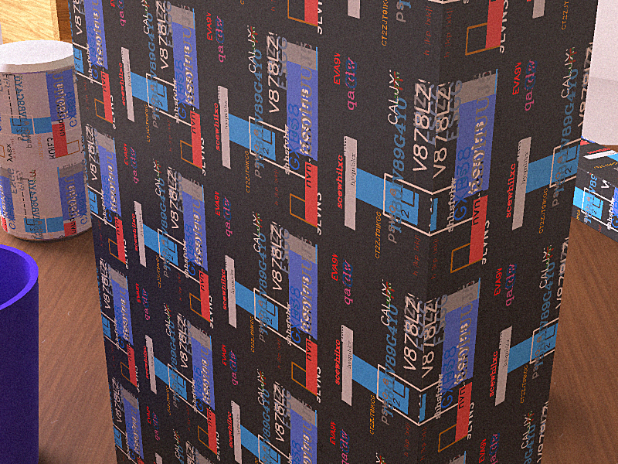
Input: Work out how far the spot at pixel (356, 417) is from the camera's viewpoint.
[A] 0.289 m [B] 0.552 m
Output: A
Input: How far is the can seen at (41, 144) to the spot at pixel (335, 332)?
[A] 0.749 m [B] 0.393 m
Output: B
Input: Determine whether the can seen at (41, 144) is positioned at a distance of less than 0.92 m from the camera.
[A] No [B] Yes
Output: B
